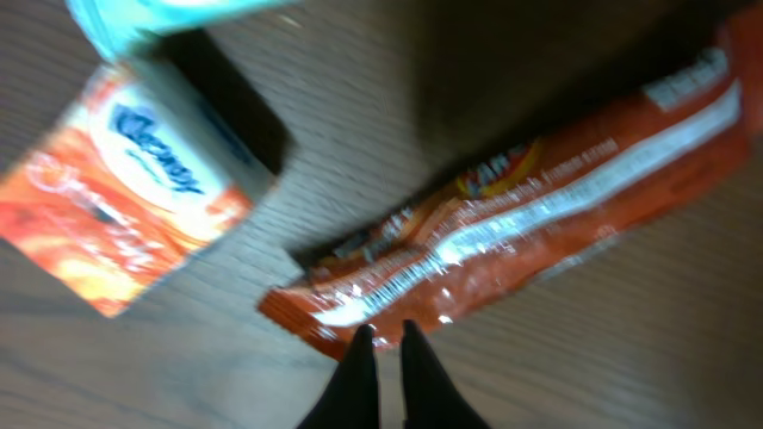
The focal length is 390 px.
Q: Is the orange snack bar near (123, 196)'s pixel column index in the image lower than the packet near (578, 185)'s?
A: yes
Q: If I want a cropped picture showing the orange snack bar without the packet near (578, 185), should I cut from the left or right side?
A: right
